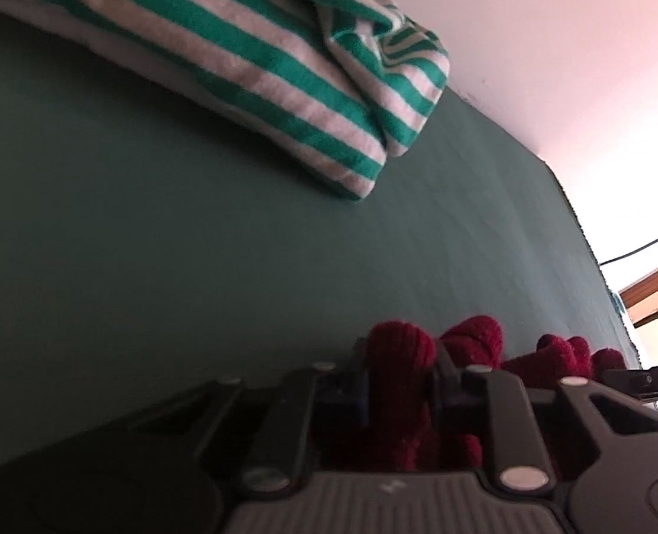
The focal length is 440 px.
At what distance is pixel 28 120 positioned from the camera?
13.0 centimetres

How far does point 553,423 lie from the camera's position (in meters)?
0.09

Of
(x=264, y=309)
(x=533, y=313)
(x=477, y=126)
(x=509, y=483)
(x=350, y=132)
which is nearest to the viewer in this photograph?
(x=509, y=483)

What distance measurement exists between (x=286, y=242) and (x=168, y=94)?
0.289 feet

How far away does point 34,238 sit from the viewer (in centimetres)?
11.7

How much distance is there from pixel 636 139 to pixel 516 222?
0.49 meters

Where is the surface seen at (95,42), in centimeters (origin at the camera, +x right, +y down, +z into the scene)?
(-10.3, -9.2, 15.4)

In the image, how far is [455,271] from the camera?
280mm

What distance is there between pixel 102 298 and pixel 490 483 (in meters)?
0.12

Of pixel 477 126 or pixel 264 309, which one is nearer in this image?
pixel 264 309

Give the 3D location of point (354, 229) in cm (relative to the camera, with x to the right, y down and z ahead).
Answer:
(1.3, -1.9, 22.9)

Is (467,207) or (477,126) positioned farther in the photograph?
(477,126)

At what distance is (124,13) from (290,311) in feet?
0.43

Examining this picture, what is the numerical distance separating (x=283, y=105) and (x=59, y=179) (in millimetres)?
96

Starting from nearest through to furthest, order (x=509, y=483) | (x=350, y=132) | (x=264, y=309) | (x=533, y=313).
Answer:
(x=509, y=483)
(x=264, y=309)
(x=350, y=132)
(x=533, y=313)

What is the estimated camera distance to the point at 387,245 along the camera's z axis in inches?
9.55

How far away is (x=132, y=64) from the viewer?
16.8 centimetres

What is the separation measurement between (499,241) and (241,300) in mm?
264

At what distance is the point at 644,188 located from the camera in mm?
797

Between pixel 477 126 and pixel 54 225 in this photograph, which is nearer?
pixel 54 225

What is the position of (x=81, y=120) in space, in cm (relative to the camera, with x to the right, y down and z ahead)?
(-9.8, -5.4, 14.8)

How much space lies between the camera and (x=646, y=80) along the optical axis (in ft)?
1.76

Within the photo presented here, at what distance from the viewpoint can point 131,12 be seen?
133mm
